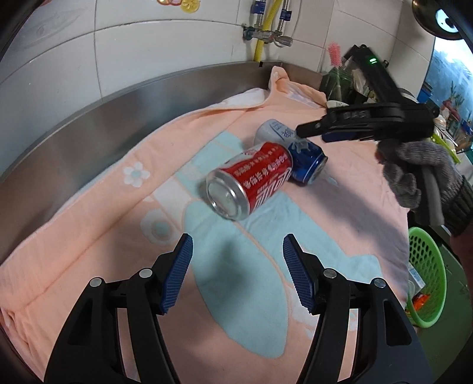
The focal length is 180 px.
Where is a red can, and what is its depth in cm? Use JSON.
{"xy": [251, 180], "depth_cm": 18.4}
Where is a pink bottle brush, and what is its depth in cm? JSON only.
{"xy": [335, 55], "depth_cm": 44.9}
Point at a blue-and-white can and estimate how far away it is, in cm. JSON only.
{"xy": [307, 159], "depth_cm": 23.6}
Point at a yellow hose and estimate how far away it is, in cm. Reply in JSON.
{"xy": [258, 50], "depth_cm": 41.8}
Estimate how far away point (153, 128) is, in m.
0.28
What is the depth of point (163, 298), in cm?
6.4
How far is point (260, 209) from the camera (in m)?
0.24
